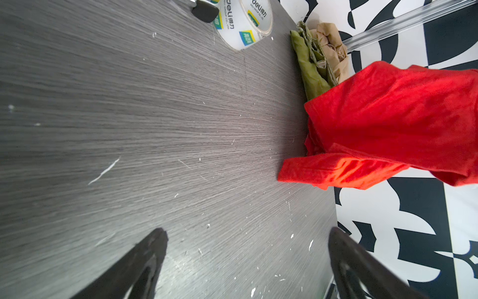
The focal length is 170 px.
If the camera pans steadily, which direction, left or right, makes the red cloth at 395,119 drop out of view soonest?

Left.

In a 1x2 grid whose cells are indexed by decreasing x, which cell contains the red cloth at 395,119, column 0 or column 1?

Column 0.

